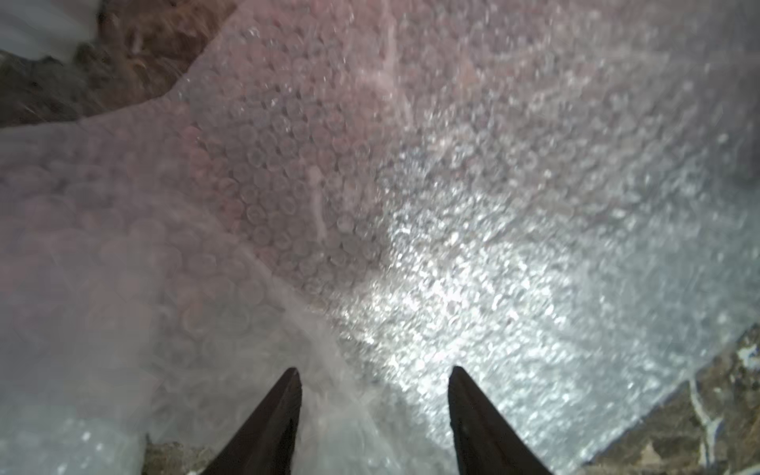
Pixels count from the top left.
The lateral move that lines the hand up with the bubble wrap sheet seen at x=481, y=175 is 5.8 centimeters right.
Along where the gripper points, the separation between its tips and the bubble wrap sheet is 7.7 centimeters.
In the gripper frame, the vertical correction needed to align with the bubble wrap sheet is 4.8 centimeters up.
